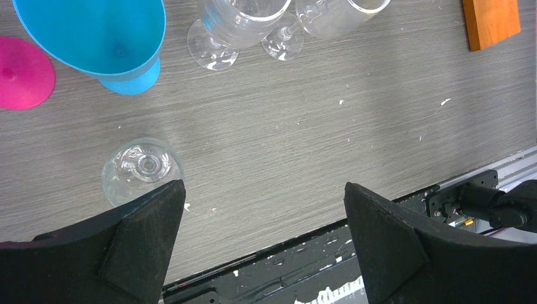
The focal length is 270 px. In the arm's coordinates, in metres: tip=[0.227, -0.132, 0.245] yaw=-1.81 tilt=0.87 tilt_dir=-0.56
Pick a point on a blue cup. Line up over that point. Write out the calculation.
Blue cup: pixel (95, 38)
Going straight down, the gripper lands at: (204, 155)
Gap right in the image ≈ -0.108 m
Gap up in the image ≈ 0.117 m
Image right, in the arm's axes = (cos(yaw), sin(yaw)) = (cos(-1.81), sin(-1.81)) = (-0.237, -0.972)
Image up, in the arm's axes = (-sin(yaw), cos(yaw)) = (0.972, -0.237)
Move = gap right × image right + gap up × image up = -0.108 × (-0.237, -0.972) + 0.117 × (0.972, -0.237) = (0.139, 0.077) m
Goal = tip + move = (0.227, -0.132) + (0.139, 0.077) = (0.366, -0.055) m
Length of the move = √(0.139² + 0.077²) = 0.159 m
Lined up to begin with (within 0.02 m)? 0.159 ≥ 0.02, so no
